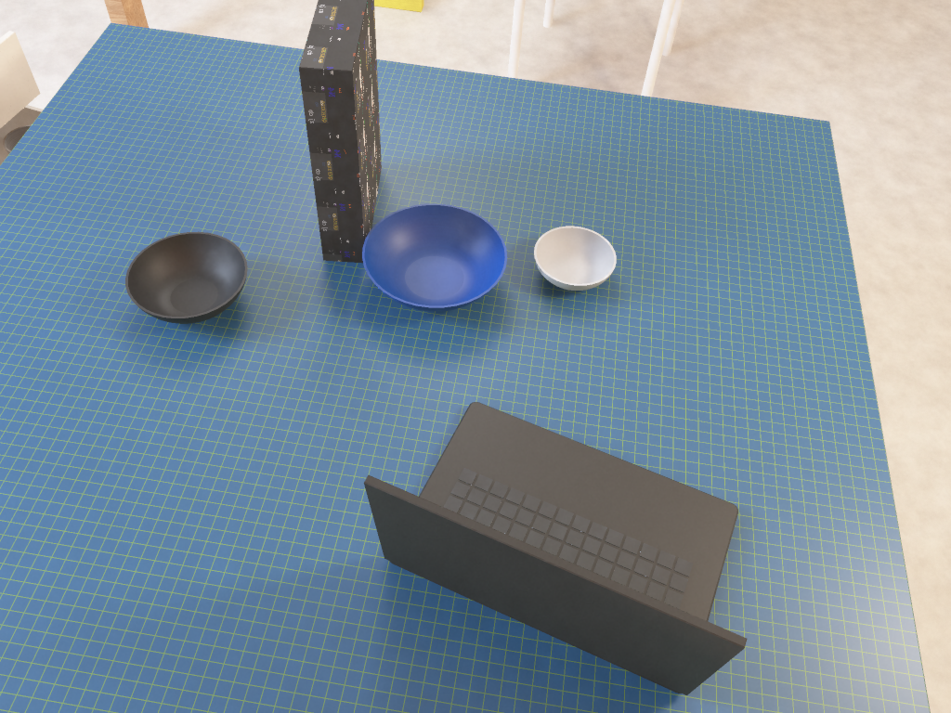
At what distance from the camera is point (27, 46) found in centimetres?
245.0

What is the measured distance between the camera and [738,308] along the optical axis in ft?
3.684

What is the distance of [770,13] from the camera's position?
2.781 metres

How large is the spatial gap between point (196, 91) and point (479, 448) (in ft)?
2.607

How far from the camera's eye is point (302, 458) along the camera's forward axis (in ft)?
3.115

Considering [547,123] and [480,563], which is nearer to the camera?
[480,563]

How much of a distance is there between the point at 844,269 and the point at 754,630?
0.563m

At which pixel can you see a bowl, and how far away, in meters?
(187, 277), 1.099 meters

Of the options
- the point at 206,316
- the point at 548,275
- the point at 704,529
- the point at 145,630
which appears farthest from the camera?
the point at 548,275

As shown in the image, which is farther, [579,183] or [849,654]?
[579,183]

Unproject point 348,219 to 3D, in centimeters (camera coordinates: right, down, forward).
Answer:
(-16.1, -17.4, 107.4)

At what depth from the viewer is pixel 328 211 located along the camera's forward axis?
41.89 inches

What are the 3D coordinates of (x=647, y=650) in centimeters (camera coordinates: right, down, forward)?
(15.1, 25.8, 74.1)

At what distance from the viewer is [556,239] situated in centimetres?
115.6

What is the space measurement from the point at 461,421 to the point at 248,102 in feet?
2.252

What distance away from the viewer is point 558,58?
8.387 ft

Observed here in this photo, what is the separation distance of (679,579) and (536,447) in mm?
209

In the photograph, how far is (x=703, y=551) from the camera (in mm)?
892
